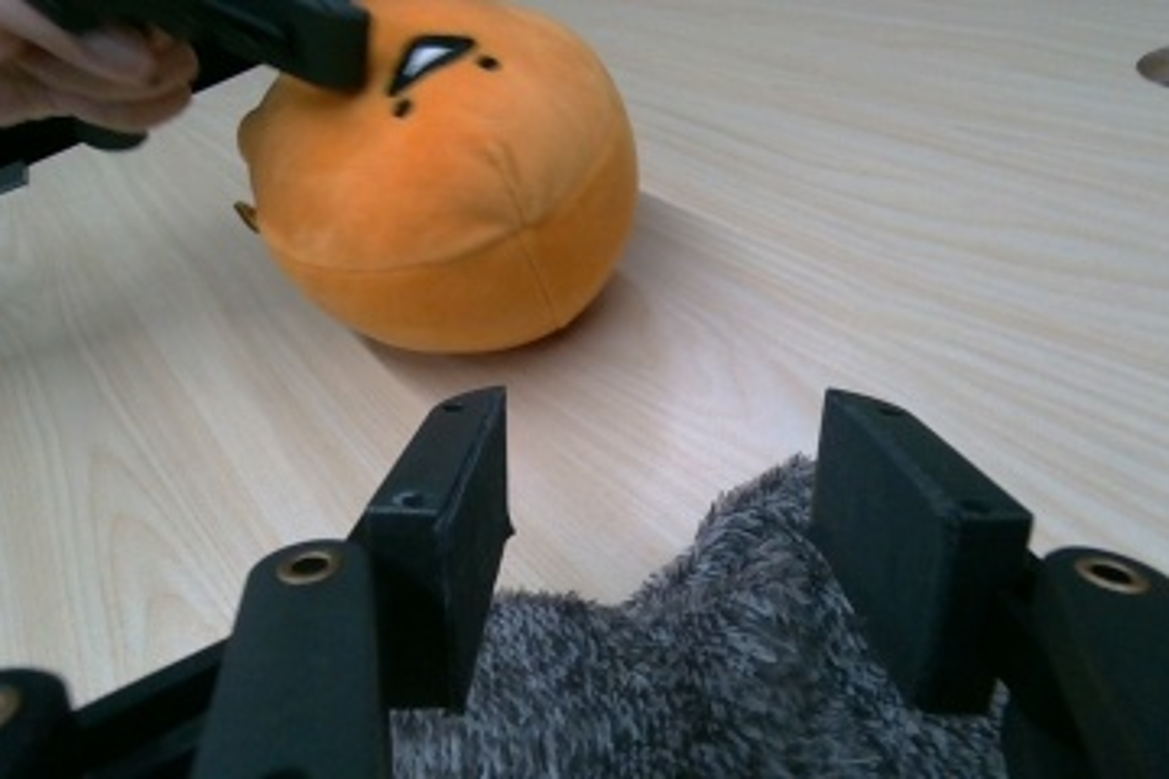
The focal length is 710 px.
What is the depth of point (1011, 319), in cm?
22.4
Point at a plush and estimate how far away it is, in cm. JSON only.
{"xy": [443, 186], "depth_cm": 18.9}
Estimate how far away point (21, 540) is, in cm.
23.4
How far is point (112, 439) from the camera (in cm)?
26.3
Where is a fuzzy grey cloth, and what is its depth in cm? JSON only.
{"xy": [706, 680], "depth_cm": 12.6}
